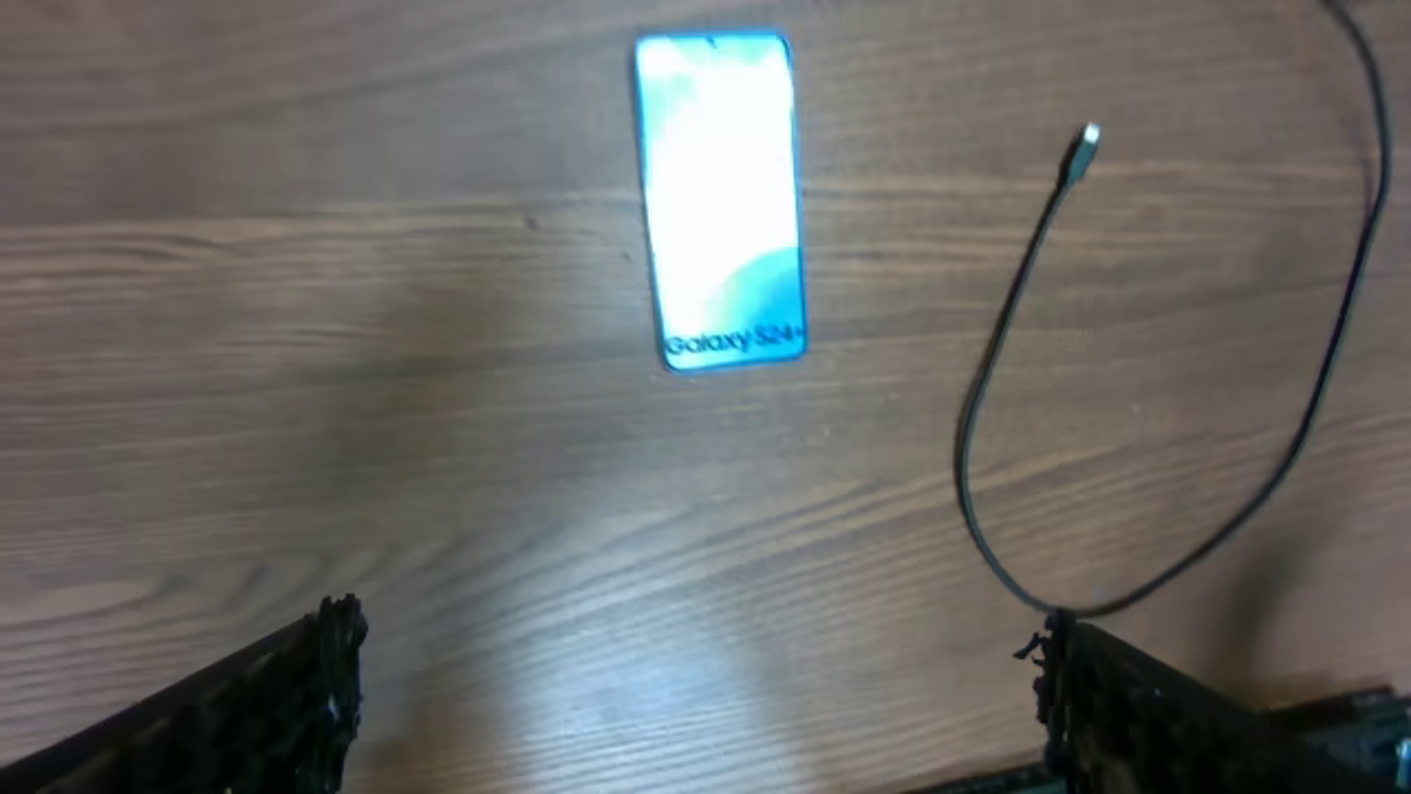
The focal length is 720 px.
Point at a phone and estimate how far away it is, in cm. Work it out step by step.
Pixel: (717, 135)
Opposite edges: (646, 204), (800, 195)
Size in pixels = √((800 - 646)² + (204 - 195)²) = 154 px
Physical size ≈ 7.6 cm
Depth = focal length × physical size / size in pixels = 720 × 7.6 / 154 = 35.5 cm
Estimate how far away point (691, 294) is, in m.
0.353
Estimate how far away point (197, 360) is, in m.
0.320
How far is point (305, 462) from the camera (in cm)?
33.7
